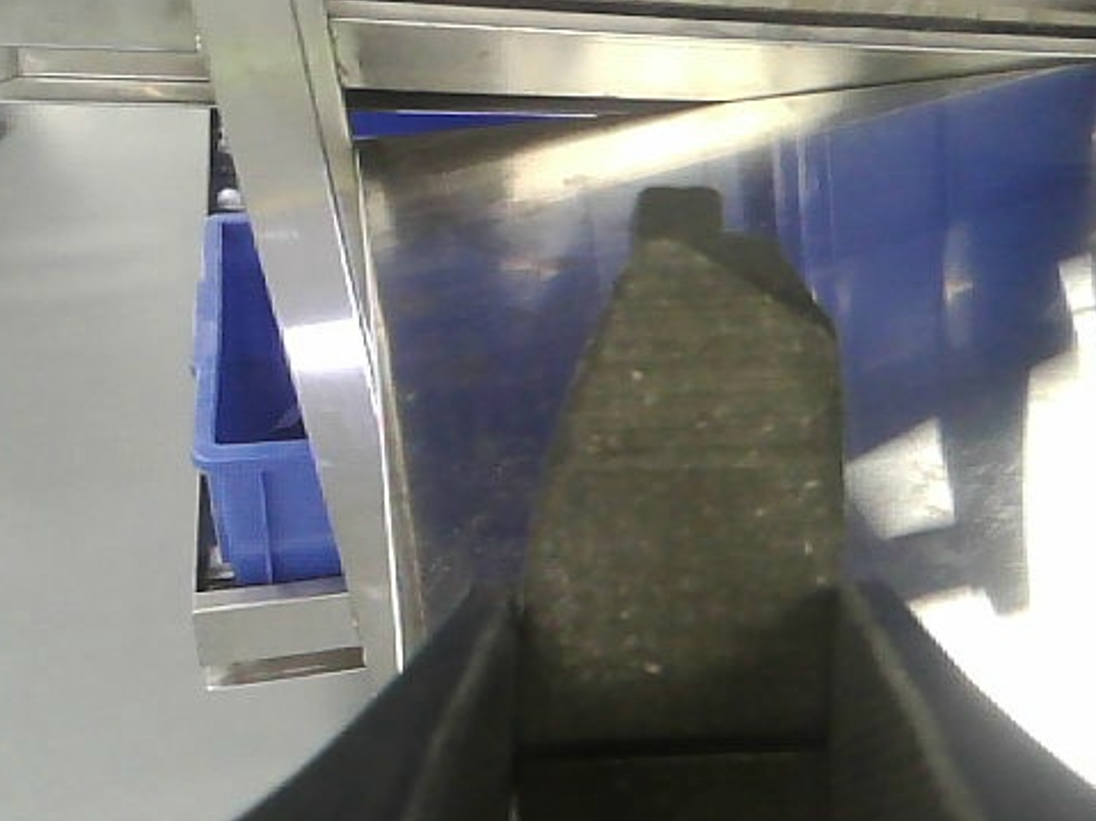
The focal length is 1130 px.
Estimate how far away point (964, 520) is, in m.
0.427
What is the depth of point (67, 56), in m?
0.612
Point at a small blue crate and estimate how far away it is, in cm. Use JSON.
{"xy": [252, 449], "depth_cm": 77.7}
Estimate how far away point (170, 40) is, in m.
0.607
